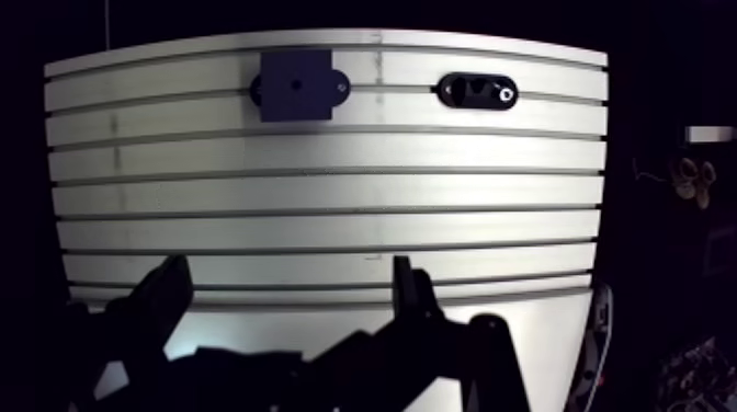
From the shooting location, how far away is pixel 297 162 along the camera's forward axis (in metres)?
0.502

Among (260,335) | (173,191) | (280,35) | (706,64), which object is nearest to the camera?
(280,35)

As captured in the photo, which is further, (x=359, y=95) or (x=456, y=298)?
(x=456, y=298)

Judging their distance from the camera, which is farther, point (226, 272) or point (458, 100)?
point (226, 272)

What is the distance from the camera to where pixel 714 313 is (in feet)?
5.884

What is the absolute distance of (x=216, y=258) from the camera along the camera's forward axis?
52.0cm

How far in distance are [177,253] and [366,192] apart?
26.2 centimetres

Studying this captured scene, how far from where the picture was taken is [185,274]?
0.160 meters

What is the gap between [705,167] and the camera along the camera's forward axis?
1.440 meters

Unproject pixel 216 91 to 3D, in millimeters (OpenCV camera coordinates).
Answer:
(-180, -154, 475)

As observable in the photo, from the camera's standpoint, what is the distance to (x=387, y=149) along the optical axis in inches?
19.94

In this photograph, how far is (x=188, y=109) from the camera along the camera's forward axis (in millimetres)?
475

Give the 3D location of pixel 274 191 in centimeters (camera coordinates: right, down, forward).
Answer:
(-11.0, -3.2, 50.8)

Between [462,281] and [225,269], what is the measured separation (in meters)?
0.313

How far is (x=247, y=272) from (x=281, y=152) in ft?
0.528

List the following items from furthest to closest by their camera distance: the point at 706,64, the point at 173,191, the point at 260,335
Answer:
the point at 706,64
the point at 260,335
the point at 173,191

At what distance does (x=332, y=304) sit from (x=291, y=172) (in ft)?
0.591

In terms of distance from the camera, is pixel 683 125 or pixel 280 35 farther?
pixel 683 125

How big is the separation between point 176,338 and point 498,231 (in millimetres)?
469

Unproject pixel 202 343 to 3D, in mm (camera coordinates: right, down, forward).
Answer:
(-225, 175, 536)

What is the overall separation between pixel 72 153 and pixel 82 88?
91 millimetres

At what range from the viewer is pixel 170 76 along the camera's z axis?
0.463 metres

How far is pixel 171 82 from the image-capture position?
465 mm
